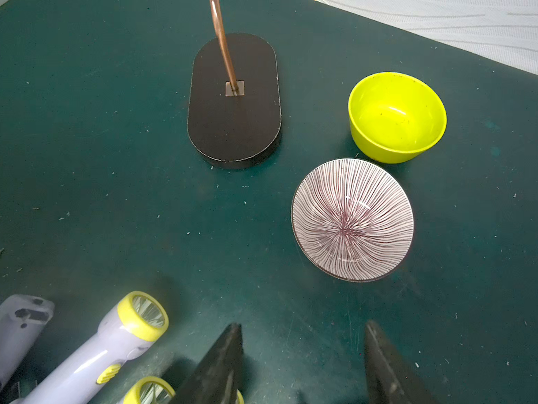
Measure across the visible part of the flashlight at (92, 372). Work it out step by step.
Actual size ≈ 3.6 cm
Edge pixels: (74, 352), (104, 385)
Size in the image = √((104 - 74)² + (385 - 352)²) = 45 px
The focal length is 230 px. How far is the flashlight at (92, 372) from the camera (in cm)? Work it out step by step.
Depth = focal length · actual size / size in the image = 230 · 3.6 / 45 = 18.4 cm
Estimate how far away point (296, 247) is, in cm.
26.6
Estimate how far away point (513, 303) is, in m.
0.25
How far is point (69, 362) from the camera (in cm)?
19.5
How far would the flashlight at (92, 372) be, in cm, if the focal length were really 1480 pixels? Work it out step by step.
Depth = focal length · actual size / size in the image = 1480 · 3.6 / 45 = 118.4 cm
